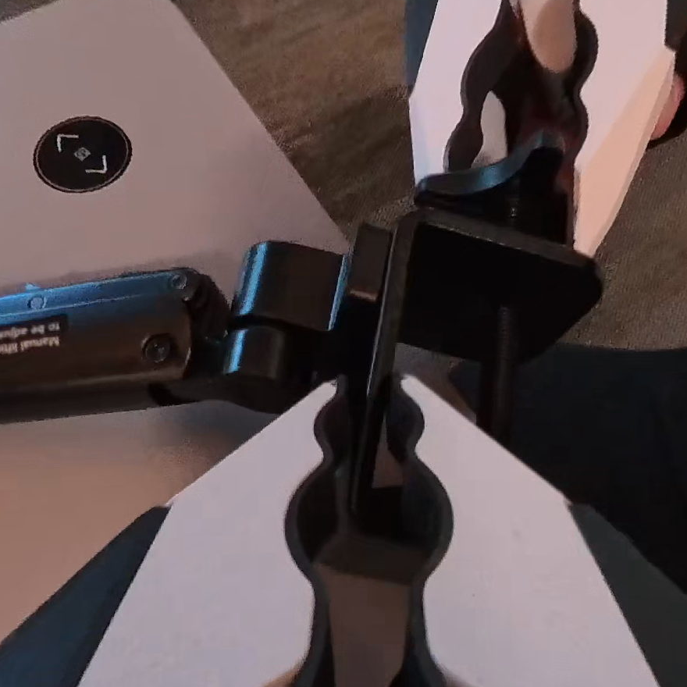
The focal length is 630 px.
Input: Say the depth of the clamp at pixel 467,293.
Output: 178 millimeters.
Input: What is the distance between the camera and pixel 521,447?
Output: 422 millimeters.
Input: Is pixel 432,31 or pixel 8,476 the nearer one?
Output: Pixel 8,476.
